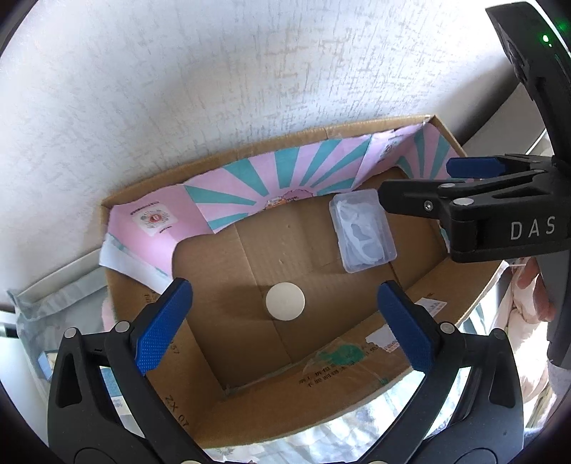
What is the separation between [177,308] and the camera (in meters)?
0.090

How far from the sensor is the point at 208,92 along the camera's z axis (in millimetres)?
100

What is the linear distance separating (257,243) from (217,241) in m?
0.043

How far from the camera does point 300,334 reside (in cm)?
20.5

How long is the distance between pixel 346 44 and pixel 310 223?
183 mm

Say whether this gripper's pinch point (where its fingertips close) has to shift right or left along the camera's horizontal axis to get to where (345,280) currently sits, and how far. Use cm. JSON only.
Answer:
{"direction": "right", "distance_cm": 6.5}

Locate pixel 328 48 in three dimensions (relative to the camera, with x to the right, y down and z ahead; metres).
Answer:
(0.024, -0.099, 0.092)

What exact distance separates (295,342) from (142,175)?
0.206m

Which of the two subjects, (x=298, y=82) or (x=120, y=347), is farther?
(x=298, y=82)

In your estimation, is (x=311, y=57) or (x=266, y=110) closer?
(x=311, y=57)

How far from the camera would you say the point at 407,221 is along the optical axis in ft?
0.837

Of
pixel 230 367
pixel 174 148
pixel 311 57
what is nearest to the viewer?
pixel 311 57

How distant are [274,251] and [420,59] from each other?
228mm

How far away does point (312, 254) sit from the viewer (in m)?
0.232

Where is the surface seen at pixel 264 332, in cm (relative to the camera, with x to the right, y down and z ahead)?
(-2.1, 10.7, 20.2)

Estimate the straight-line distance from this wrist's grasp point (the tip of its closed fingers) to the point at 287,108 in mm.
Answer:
113

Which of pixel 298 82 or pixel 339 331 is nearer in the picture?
pixel 298 82

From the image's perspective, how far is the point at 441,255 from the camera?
0.246 meters

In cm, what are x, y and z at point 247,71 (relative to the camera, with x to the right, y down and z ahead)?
(-2.0, -8.2, 9.6)

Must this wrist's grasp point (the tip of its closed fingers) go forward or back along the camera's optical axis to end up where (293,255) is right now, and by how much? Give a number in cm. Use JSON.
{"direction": "forward", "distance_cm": 9.9}

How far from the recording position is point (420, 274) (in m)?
0.237

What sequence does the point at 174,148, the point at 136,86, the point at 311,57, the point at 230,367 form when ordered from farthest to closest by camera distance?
the point at 230,367, the point at 174,148, the point at 311,57, the point at 136,86

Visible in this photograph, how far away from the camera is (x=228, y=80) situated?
0.097 meters

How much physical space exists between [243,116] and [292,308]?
0.166 m

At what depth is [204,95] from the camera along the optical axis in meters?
0.101

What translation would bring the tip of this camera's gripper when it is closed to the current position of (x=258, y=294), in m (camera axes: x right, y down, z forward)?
(-0.026, 0.035, 0.084)
